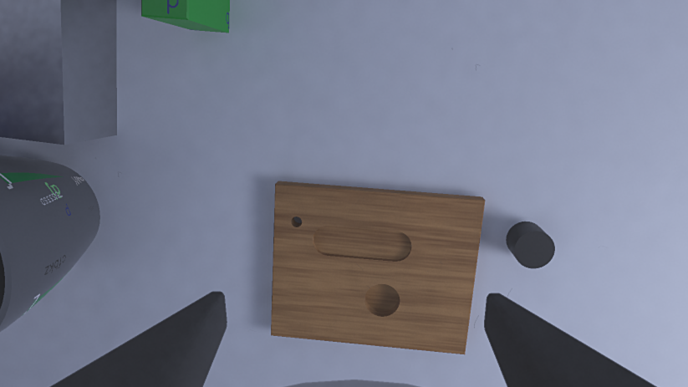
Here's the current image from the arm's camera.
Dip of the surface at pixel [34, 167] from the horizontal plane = 79 deg
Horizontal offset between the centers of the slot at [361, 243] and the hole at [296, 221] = 4 centimeters
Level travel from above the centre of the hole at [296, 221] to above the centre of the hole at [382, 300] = 7 centimeters
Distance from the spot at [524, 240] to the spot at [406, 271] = 7 centimeters
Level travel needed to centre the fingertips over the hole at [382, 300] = 8 centimeters
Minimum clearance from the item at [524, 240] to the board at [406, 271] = 2 centimeters
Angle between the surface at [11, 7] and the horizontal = 0 deg
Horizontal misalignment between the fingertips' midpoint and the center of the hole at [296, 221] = 5 centimeters
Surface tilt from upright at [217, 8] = 0 deg
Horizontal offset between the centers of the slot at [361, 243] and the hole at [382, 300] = 4 centimeters
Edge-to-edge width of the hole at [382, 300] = 2 centimeters
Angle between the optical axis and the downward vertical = 13 deg
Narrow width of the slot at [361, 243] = 2 centimeters
